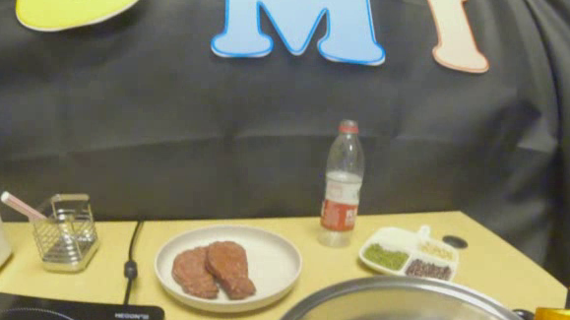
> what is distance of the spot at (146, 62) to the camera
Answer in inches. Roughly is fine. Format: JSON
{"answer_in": 20}
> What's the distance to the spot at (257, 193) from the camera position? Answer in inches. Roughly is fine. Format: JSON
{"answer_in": 24}
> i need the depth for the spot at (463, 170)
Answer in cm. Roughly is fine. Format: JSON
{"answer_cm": 70}
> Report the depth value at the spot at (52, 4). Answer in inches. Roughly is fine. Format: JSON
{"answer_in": 17}
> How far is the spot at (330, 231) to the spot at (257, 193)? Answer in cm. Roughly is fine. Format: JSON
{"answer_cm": 18}
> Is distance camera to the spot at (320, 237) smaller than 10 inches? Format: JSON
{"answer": false}
